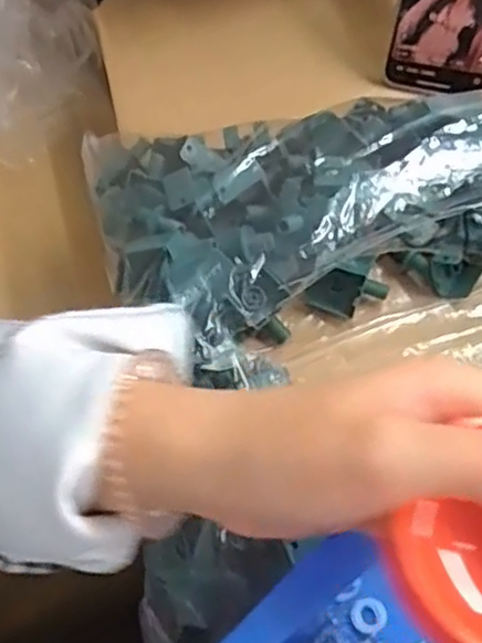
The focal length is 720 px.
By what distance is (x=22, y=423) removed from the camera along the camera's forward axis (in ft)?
0.80

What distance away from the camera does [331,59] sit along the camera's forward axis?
0.57 meters

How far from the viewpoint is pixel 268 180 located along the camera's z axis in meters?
0.39

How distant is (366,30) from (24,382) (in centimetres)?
43.7

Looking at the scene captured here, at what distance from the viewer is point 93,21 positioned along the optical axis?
1.703ft

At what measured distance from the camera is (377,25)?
1.829 feet

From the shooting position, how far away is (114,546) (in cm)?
26.5

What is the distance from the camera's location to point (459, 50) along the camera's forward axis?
474 millimetres

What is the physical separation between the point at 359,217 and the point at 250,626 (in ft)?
0.65

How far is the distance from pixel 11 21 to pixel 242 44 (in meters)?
0.19

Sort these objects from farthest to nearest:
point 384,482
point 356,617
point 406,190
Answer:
point 406,190 > point 356,617 > point 384,482

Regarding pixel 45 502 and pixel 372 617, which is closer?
pixel 45 502

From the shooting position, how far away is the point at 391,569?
0.23 metres

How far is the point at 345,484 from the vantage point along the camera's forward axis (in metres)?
0.19

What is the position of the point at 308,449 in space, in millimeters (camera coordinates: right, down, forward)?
(18, 34, 197)

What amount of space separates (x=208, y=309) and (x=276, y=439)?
149mm

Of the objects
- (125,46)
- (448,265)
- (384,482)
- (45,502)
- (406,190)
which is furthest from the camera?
(125,46)

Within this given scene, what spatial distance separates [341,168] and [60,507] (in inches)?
8.95

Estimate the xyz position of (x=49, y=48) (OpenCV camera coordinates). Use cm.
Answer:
(-16.0, -22.8, 57.3)

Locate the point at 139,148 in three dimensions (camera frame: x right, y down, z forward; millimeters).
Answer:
(-61, -105, 425)

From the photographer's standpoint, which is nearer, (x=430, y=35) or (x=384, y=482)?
(x=384, y=482)

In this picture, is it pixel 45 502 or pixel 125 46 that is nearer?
pixel 45 502

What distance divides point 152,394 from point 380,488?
0.08m
